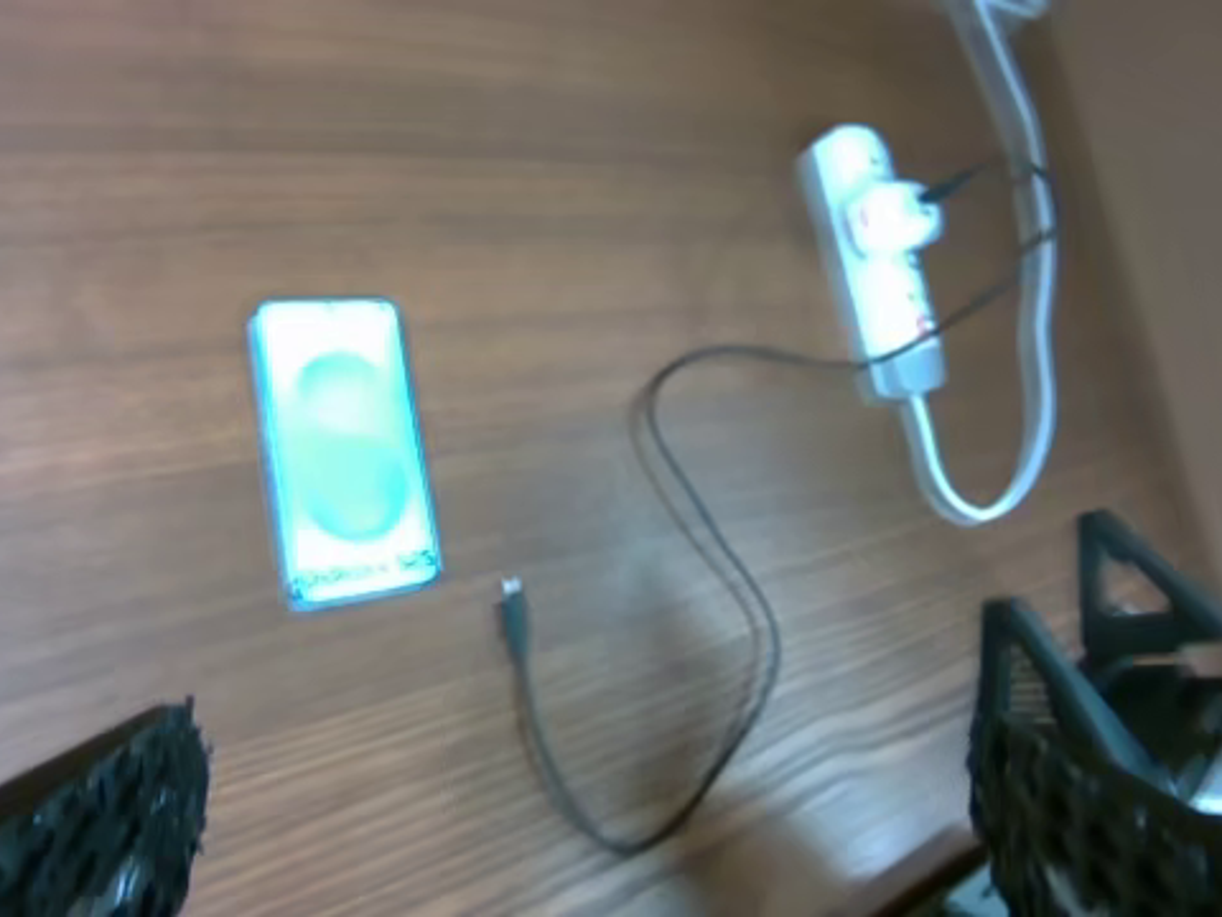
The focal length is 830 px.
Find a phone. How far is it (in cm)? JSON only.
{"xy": [339, 431], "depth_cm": 39.9}
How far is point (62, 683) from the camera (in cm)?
32.9
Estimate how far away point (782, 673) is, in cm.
51.7
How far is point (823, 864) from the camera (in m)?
0.505
